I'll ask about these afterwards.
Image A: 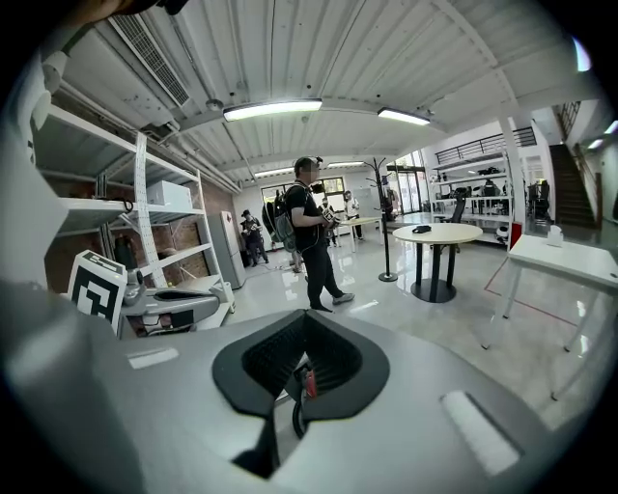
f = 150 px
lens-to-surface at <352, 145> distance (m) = 3.3
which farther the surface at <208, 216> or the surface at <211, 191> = surface at <211, 191>
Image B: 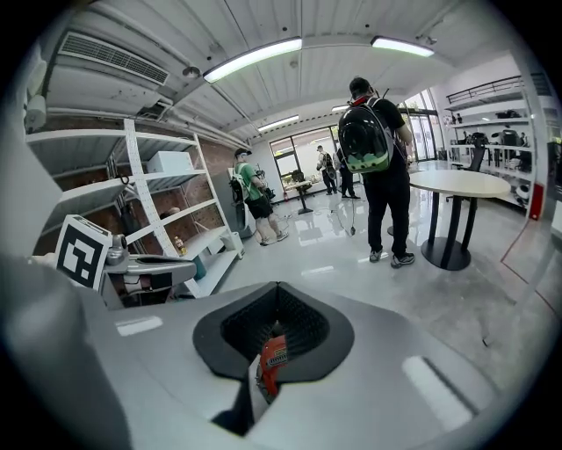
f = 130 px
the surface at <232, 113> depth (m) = 2.4
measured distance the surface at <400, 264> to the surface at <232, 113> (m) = 3.9
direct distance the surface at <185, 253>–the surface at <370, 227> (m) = 1.8
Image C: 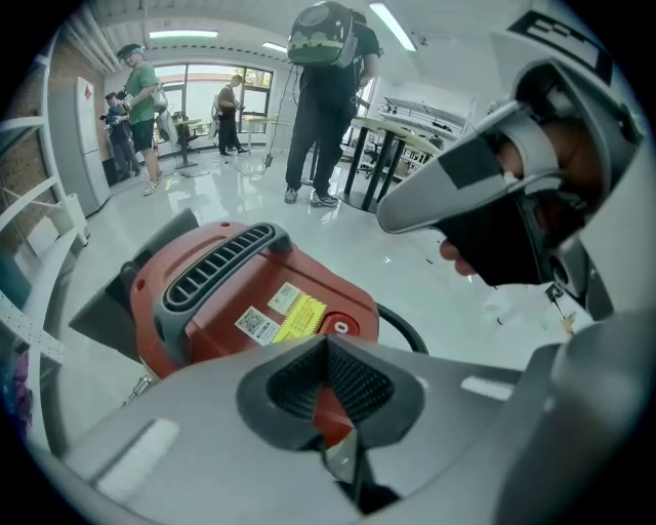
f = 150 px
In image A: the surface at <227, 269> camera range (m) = 2.4
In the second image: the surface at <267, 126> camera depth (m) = 3.0
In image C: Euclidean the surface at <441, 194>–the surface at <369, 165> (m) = 3.5
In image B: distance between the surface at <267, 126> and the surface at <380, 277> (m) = 3.9
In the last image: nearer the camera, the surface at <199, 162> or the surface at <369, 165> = surface at <199, 162>
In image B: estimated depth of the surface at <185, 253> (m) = 1.1
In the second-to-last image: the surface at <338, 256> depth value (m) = 1.4
